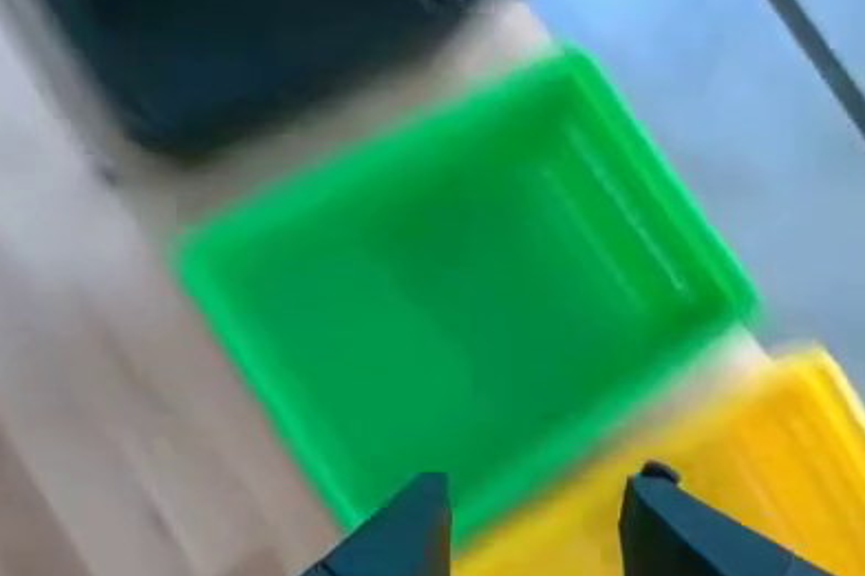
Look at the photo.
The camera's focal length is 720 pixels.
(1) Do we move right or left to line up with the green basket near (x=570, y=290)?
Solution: right
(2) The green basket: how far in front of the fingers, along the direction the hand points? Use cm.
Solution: 24.8 cm
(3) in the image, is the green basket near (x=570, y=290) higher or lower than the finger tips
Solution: higher
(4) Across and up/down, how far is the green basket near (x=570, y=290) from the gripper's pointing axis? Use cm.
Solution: 3.7 cm to the right; 2.8 cm down
